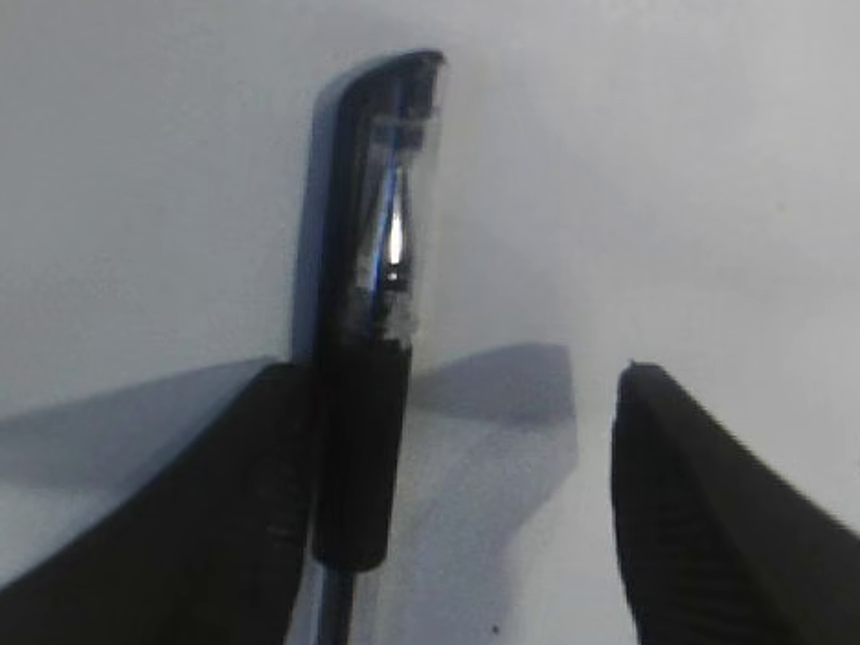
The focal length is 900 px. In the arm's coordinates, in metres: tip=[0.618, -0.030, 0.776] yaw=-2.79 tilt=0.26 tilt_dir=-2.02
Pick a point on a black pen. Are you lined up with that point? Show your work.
Black pen: at (388, 118)
Spot straight below the gripper: (452, 410)
Offset right in the picture ~ -0.009 m
Offset up in the picture ~ 0.043 m
Picture right, in the arm's axes = (cos(yaw), sin(yaw)) = (cos(-2.79), sin(-2.79)) = (-0.939, -0.344)
Picture up, in the arm's axes = (-sin(yaw), cos(yaw)) = (0.344, -0.939)
Move = offset right * picture right + offset up * picture up = -0.009 * (-0.939, -0.344) + 0.043 * (0.344, -0.939) = (0.023, -0.037) m
Target = tip + move = (0.618, -0.030) + (0.023, -0.037) = (0.641, -0.067) m
Length of the move = sqrt(0.023**2 + (-0.037)**2) = 0.044 m
Lined up (within 0.02 m)? 0.044 >= 0.02, so no
